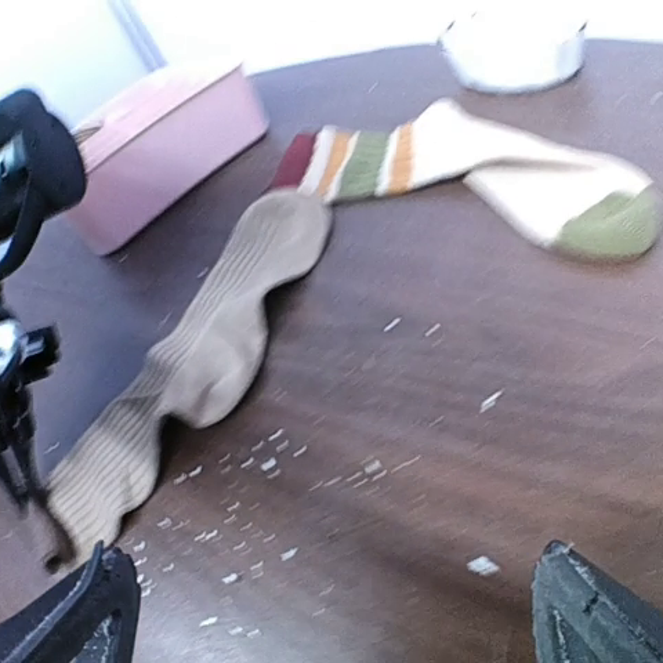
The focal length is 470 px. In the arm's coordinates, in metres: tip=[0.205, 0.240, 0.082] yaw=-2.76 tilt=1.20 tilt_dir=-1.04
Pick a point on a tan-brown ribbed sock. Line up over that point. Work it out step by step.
Tan-brown ribbed sock: at (200, 369)
Where the gripper would land: (408, 618)
Gap right in the picture ≈ -0.104 m
Gap up in the picture ≈ 0.139 m
Picture right, in the arm's axes = (cos(yaw), sin(yaw)) = (cos(-2.76), sin(-2.76)) = (-0.928, -0.372)
Picture up, in the arm's axes = (-sin(yaw), cos(yaw)) = (0.372, -0.928)
Move = gap right × picture right + gap up × picture up = -0.104 × (-0.928, -0.372) + 0.139 × (0.372, -0.928) = (0.148, -0.090) m
New position = tip + move = (0.205, 0.240) + (0.148, -0.090) = (0.353, 0.150) m
Distance to move = √(0.148² + (-0.090)²) = 0.173 m
Already lined up (within 0.02 m)? 0.173 ≥ 0.02, so no
